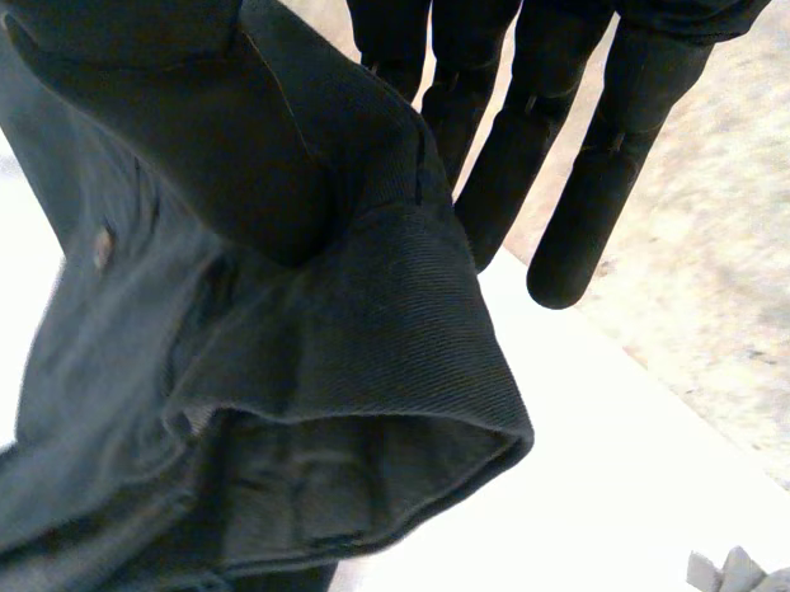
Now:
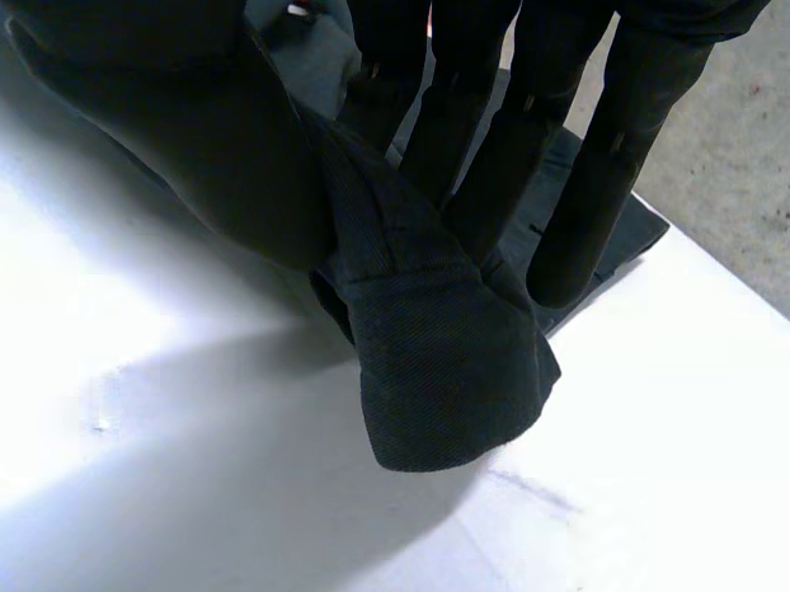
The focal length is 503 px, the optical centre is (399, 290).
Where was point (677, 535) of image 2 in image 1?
[442, 541]
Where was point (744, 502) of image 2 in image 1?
[504, 510]
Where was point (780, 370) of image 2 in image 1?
[580, 396]
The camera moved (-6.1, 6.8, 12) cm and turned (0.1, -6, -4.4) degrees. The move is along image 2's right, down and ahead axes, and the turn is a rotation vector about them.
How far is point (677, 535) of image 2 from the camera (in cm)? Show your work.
In image 1: (442, 541)
Lens distortion: small
With the camera's turn undone = (442, 541) rotated by (-0.1, 6, 4.4) degrees = (476, 550)
Disparity in x = 476 − 677 = -201 px
Pixels from centre = 476 − 399 = 77 px
Depth = (focal length × move right − pixels from centre × move ahead) ÷ disparity = (503 × (-6.1) − 77 × 12) ÷ (-201) = (-3068.3 − 924) ÷ (-201) = -3992.3 ÷ (-201) = 19.9 cm
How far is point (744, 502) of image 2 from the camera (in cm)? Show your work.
In image 1: (504, 510)
Lens distortion: small
With the camera's turn undone = (504, 510) rotated by (-0.1, 6, 4.4) degrees = (543, 526)
Disparity in x = 543 − 744 = -201 px
Pixels from centre = 543 − 399 = 144 px
Depth = (focal length × move right − pixels from centre × move ahead) ÷ disparity = (503 × (-6.1) − 144 × 12) ÷ (-201) = (-3068.3 − 1728) ÷ (-201) = -4796.3 ÷ (-201) = 23.9 cm
